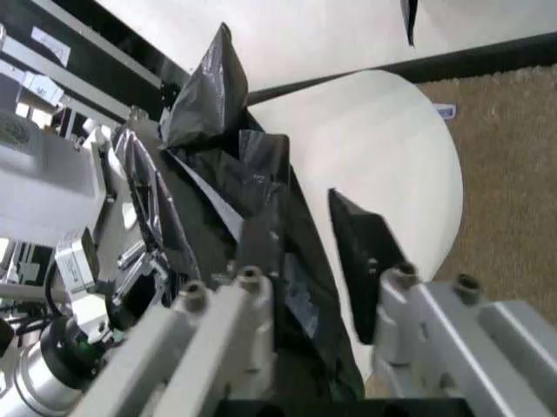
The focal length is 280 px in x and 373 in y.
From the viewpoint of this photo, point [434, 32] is 46.5 centimeters away.
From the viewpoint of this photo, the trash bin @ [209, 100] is 17.9 centimeters away.
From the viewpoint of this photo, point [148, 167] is 17.5 centimeters away.
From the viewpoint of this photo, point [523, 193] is 43.1 centimeters away.
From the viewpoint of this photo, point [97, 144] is 192.9 centimeters away.
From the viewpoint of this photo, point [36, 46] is 94.6 centimeters away.
